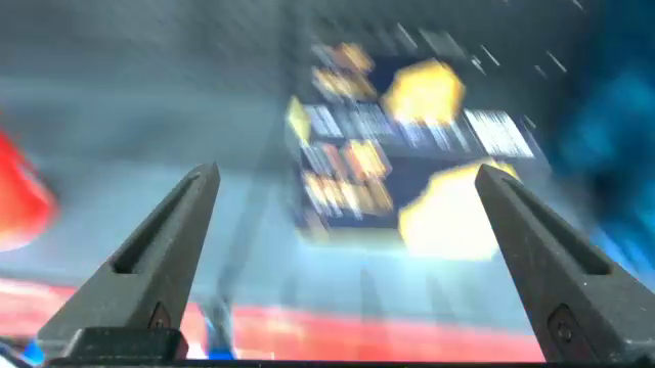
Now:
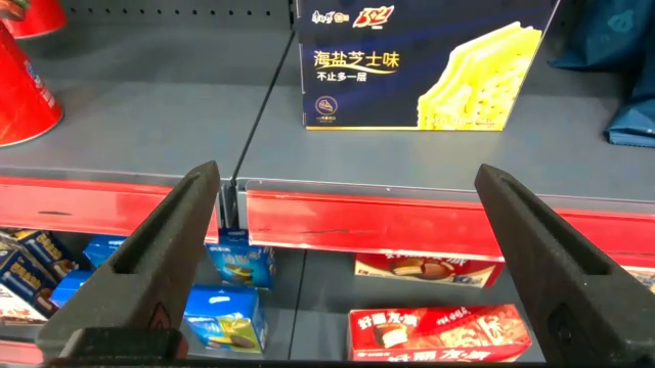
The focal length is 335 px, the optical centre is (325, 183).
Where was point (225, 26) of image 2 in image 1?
[216, 90]
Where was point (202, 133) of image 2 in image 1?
hidden
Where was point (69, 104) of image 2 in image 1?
[53, 190]
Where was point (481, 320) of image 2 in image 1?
out of view
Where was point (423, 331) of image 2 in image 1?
out of view
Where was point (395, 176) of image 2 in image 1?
[382, 297]
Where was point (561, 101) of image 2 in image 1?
hidden
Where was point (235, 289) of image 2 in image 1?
hidden
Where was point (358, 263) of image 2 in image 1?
hidden
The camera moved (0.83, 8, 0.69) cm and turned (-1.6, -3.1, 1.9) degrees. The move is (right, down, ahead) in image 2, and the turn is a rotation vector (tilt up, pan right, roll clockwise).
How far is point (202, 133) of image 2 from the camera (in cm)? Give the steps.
In image 1: hidden, so can't triangulate
Estimated depth ≈ 27.5 cm
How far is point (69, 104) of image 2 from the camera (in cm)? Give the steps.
In image 1: (53, 190)
Lens distortion: small
Corrected for the turn = (53, 190) rotated by (1.6, 3.1, -1.9) degrees = (82, 189)
Parallax in y = 189 − 104 = 85 px
Pixels from centre = 189 − 183 = 6 px
Depth = (focal length × move down − pixels from centre × move ahead) ÷ parallax = (335 × 8 − 6 × 0.69) ÷ 85 = (2680 − 4.14) ÷ 85 = 2675.86 ÷ 85 = 31.5 cm
